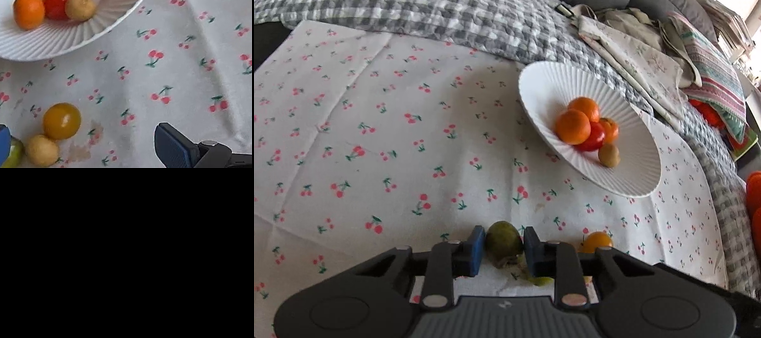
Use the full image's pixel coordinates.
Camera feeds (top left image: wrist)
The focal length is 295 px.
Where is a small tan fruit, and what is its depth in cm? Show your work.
Location: (42, 150)
Opposite edges: (26, 143), (57, 160)
Size in the image = sqrt((57 - 26)**2 + (160 - 143)**2) = 35 px
Physical size ~ 2.7 cm
Distance = focal length * physical size / size in the image = 295 * 2.7 / 35 = 22.8 cm
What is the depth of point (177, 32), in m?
0.246
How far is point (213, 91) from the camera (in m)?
0.200
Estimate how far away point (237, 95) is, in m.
0.189
